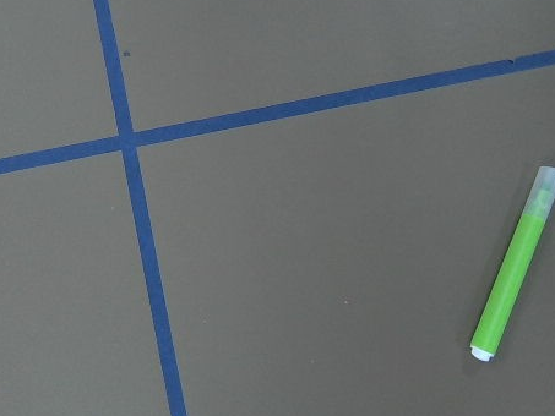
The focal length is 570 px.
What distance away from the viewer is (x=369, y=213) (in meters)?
0.387

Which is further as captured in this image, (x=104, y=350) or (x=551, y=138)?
(x=551, y=138)

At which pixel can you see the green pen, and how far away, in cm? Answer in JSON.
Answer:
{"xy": [516, 264], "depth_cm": 37.9}

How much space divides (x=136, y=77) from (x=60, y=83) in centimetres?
5.1

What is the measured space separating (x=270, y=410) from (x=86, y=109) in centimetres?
23.5

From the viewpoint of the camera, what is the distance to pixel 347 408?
38.3 centimetres

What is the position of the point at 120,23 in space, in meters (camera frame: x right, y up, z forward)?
(-0.107, 0.126, 0.379)

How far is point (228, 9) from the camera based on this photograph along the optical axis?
1.261 ft

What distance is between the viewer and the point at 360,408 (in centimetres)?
38.4

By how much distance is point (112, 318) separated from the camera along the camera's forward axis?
37.3 cm

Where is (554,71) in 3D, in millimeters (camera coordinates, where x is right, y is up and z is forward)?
(192, 95, 400)

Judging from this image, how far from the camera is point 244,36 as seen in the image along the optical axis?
38.5 cm

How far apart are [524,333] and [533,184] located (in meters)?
0.100

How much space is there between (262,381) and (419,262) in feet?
0.429

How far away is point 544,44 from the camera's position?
40.0 centimetres

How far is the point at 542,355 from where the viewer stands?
0.393 metres
